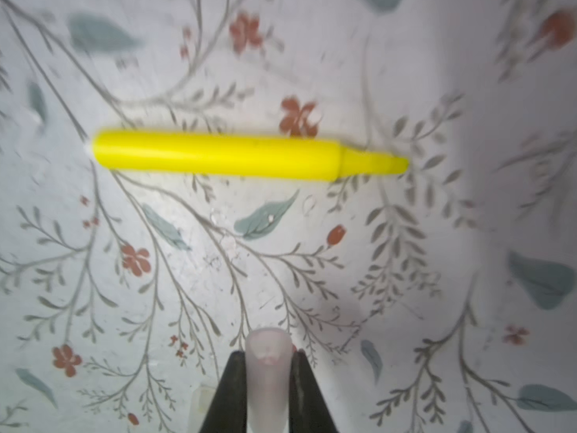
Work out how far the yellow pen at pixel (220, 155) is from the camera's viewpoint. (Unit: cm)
9.8 centimeters
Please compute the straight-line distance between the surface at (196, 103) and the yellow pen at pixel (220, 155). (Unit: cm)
2.5 centimeters
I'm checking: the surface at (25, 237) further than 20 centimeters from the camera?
Nope
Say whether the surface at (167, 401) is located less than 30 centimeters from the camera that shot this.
Yep
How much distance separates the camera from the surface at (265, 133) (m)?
0.108 meters
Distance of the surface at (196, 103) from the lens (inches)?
4.1 inches
